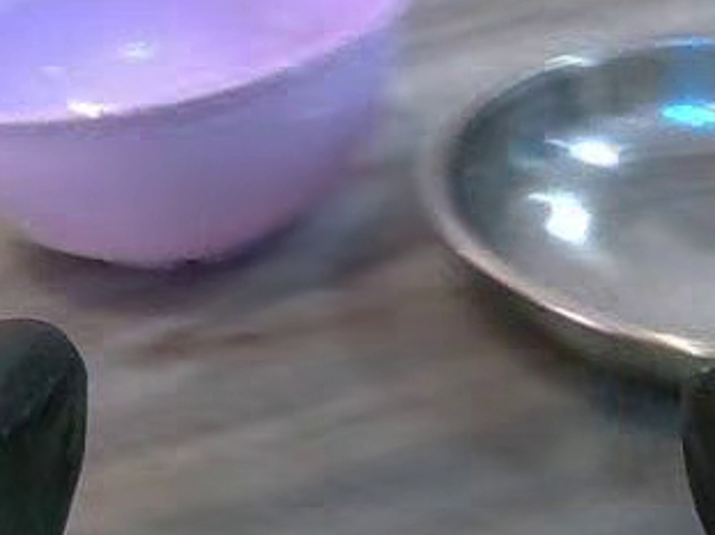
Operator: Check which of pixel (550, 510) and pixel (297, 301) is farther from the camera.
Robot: pixel (297, 301)
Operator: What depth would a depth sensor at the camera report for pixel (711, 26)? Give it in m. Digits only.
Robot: 0.379
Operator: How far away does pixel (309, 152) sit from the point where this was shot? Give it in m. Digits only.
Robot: 0.226
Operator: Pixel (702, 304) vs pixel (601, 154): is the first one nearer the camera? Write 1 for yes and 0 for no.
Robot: 1
